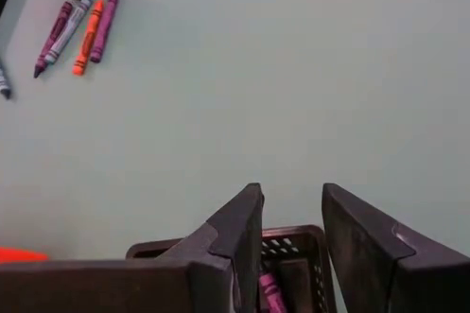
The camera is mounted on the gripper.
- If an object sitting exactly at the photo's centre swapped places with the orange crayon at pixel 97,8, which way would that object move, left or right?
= left
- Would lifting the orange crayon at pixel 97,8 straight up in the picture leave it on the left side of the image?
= yes
